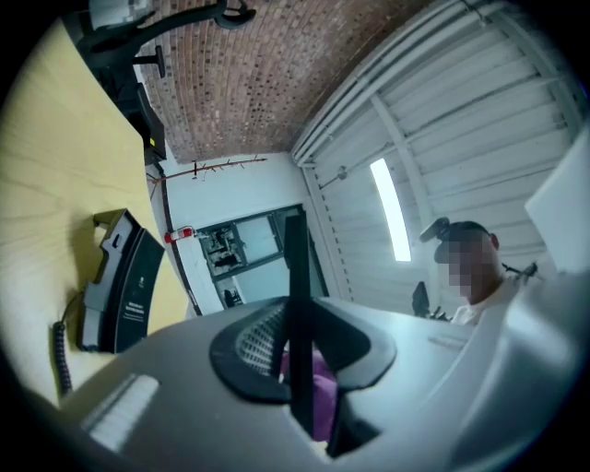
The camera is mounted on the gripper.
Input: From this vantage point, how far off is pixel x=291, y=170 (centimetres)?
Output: Approx. 264.9 cm
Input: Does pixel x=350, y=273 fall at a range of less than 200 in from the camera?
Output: Yes
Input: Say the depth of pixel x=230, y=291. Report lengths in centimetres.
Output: Approx. 216.1 cm
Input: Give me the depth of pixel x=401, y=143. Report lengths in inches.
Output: Approx. 43.0 in
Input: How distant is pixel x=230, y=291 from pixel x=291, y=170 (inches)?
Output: Approx. 100.1 in
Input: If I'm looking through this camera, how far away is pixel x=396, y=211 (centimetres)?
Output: Approx. 121.6 cm
